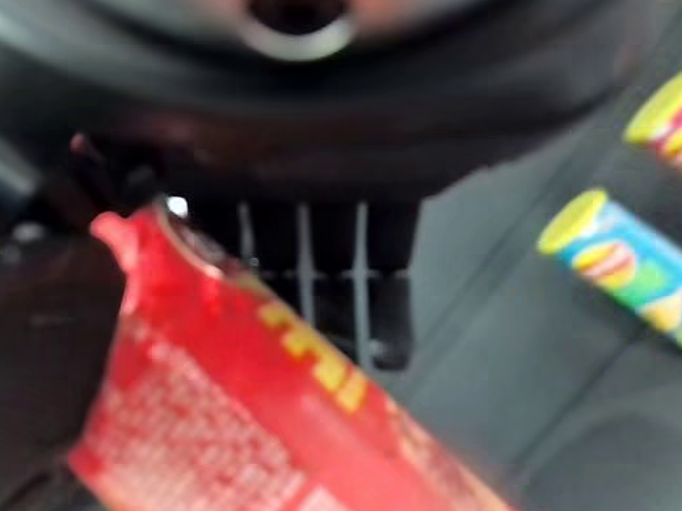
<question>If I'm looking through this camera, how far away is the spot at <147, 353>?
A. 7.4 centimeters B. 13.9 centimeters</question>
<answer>A</answer>
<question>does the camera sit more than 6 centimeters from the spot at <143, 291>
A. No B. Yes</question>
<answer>B</answer>
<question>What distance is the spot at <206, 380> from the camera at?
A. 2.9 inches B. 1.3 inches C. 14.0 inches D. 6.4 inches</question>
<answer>A</answer>
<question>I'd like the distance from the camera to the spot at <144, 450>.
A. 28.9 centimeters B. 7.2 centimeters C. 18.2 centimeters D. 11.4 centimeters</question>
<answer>B</answer>
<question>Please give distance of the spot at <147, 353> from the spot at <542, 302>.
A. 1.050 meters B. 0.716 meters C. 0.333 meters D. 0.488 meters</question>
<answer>D</answer>
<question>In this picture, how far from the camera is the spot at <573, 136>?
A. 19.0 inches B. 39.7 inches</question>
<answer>A</answer>
